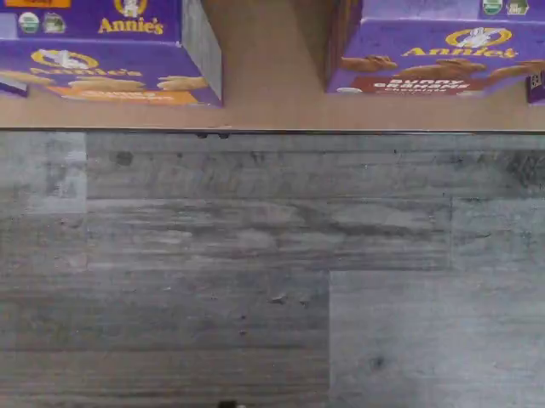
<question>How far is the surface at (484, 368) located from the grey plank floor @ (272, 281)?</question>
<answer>23.7 cm</answer>
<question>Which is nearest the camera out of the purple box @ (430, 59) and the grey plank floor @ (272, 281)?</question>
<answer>the purple box</answer>
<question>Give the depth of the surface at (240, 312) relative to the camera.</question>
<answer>53.3 cm</answer>
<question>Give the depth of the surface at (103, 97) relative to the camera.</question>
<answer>40.7 cm</answer>
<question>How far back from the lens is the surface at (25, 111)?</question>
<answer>45.4 cm</answer>
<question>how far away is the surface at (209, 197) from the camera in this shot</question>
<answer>52.8 cm</answer>
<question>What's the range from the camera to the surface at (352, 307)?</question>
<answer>53.3 cm</answer>
